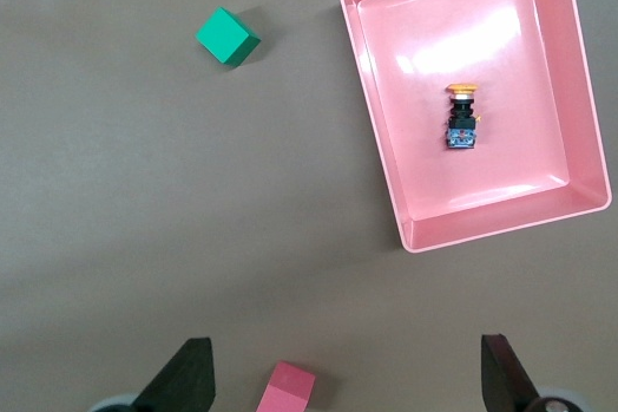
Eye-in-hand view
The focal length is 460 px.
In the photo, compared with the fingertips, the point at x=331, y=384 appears lower.
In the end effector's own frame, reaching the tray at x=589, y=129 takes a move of 0.255 metres to the right, 0.072 metres up and 0.362 metres forward.
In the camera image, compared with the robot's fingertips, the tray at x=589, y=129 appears higher.
